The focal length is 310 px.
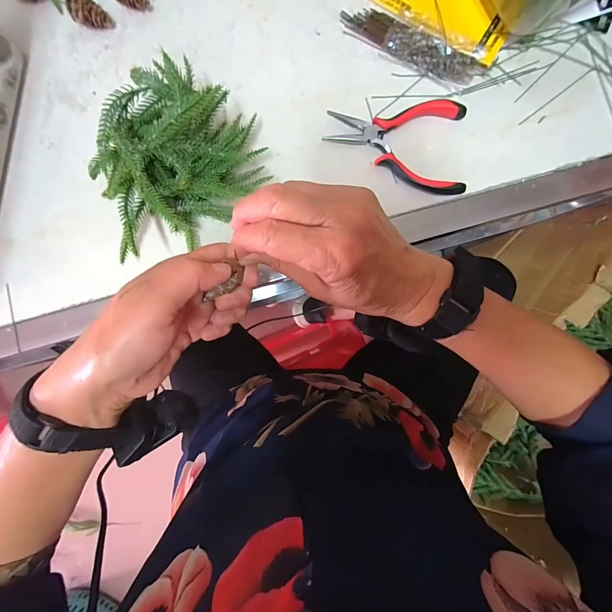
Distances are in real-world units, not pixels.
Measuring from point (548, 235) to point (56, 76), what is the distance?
2.926ft

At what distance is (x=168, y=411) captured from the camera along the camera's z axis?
0.228 m

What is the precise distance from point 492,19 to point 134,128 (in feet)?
1.133

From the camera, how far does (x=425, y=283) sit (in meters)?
0.201

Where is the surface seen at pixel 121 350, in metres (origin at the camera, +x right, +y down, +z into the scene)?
(-0.100, 0.024, 0.165)

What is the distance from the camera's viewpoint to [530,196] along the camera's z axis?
11.60 inches

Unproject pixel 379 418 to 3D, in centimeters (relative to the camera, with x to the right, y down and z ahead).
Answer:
(7.8, 11.8, 32.2)

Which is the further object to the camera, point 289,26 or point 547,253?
point 547,253

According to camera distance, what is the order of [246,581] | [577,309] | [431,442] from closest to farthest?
1. [246,581]
2. [431,442]
3. [577,309]

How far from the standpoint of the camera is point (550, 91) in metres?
0.295

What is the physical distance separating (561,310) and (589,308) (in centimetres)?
4.3

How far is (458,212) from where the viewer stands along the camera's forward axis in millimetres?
298

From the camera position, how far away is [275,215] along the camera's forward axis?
16.9cm

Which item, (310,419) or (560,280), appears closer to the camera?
(310,419)

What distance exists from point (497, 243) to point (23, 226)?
0.903m

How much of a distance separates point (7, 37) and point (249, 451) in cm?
43.6

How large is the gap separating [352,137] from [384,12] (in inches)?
4.84

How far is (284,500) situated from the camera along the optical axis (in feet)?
0.851

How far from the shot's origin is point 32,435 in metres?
0.178

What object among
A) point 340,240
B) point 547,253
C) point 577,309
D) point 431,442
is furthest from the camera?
point 547,253

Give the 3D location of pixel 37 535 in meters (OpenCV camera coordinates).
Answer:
(-0.190, 0.162, 0.216)

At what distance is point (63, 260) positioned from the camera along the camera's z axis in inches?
12.10

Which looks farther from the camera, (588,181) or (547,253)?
(547,253)
